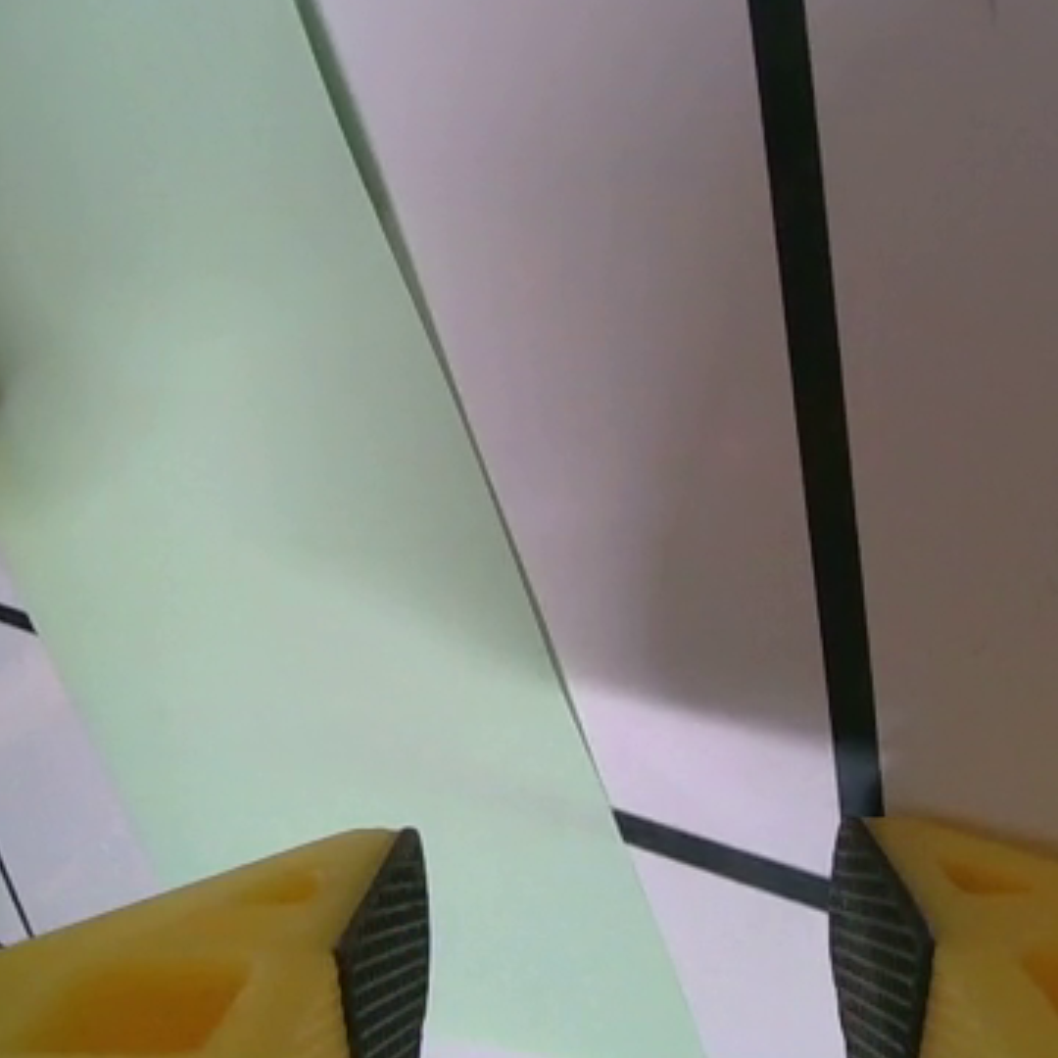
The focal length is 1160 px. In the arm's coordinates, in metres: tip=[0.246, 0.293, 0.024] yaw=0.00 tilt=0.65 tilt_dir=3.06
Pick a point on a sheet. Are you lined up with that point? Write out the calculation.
Sheet: pixel (166, 354)
Where the gripper would land, going straight down: (718, 793)
Gap right in the picture ≈ -0.072 m
Gap up in the picture ≈ 0.028 m
Picture right, in the arm's axes = (cos(yaw), sin(yaw)) = (cos(0.00), sin(0.00)) = (1.000, 0.000)
Picture up, in the arm's axes = (-sin(yaw), cos(yaw)) = (0.000, 1.000)
Move = gap right * picture right + gap up * picture up = -0.072 * (1.000, 0.000) + 0.028 * (0.000, 1.000) = (-0.072, 0.028) m
Goal = tip + move = (0.246, 0.293) + (-0.072, 0.028) = (0.174, 0.321) m
Length of the move = sqrt((-0.072)^2 + 0.028^2) = 0.077 m
Lined up (within 0.02 m)? 0.077 >= 0.02, so no
